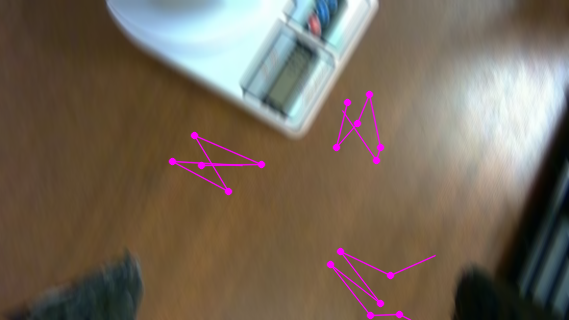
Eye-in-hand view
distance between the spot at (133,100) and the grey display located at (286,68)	14 cm
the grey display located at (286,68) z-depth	29 cm
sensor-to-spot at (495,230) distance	30 cm
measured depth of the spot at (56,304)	7 cm
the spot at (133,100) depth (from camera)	30 cm
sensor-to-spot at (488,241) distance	30 cm
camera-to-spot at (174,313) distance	29 cm
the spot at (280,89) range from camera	29 cm
